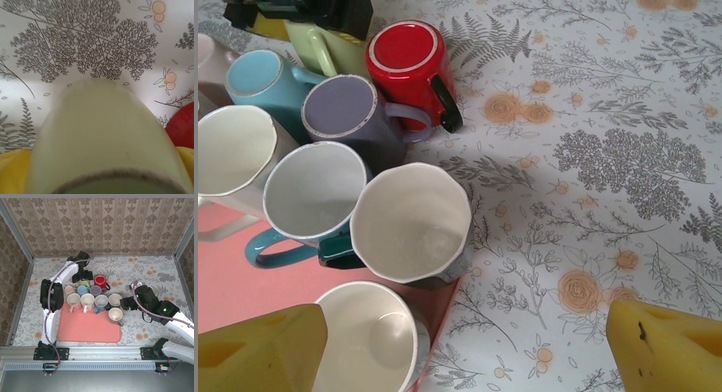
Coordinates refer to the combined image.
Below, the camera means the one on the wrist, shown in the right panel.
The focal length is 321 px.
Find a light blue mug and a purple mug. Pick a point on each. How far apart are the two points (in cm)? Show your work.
Light blue mug: pixel (255, 73), depth ≈ 29.6 cm
Purple mug: pixel (342, 106), depth ≈ 29.5 cm
Difference across the image ≈ 8.8 cm
Depth difference = 29.6 − 29.5 = 0.1 cm
Straight-line distance = √(difference across the image² + depth difference²) = √(8.8² + 0.1²) = 8.8 cm
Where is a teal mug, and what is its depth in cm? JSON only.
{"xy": [313, 192], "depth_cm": 28.2}
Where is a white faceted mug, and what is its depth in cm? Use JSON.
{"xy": [409, 220], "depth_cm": 28.3}
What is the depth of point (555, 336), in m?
0.284
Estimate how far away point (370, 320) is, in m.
0.283
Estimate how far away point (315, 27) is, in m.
0.320
